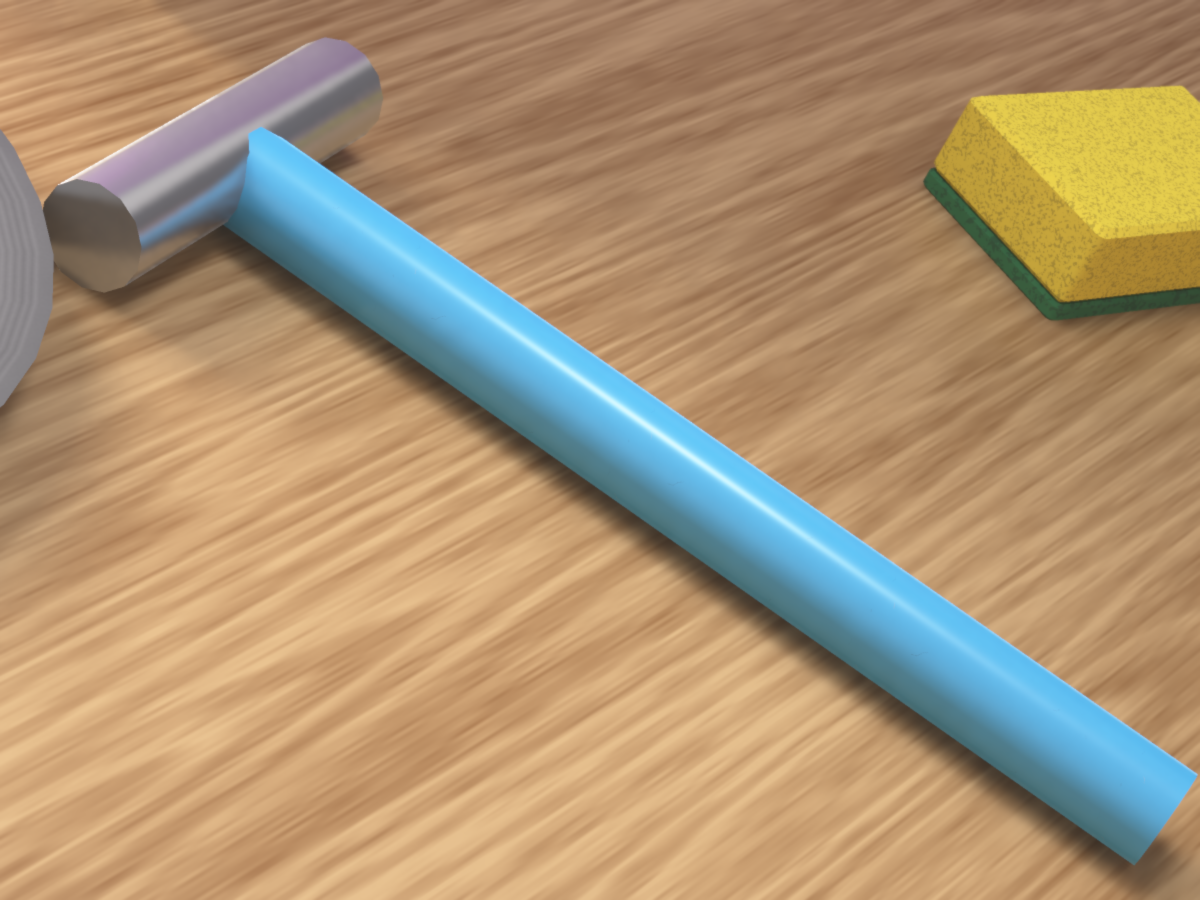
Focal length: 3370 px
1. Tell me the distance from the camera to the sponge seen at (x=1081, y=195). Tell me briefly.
92.5 cm.
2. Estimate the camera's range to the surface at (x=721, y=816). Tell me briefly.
It's about 71.6 cm away.
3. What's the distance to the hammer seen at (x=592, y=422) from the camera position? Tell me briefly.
77.1 cm from the camera.
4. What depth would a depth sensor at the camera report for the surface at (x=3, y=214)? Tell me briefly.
It's roughly 74.8 cm from the lens.
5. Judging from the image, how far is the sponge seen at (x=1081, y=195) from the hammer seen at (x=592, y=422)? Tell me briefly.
21.4 cm or so.
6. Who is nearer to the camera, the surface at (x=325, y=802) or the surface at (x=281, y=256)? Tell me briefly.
Pretty sure it's the surface at (x=325, y=802).
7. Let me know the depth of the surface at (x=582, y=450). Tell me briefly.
The depth is 77.3 cm.
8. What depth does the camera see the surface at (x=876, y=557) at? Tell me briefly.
About 76.6 cm from the camera.
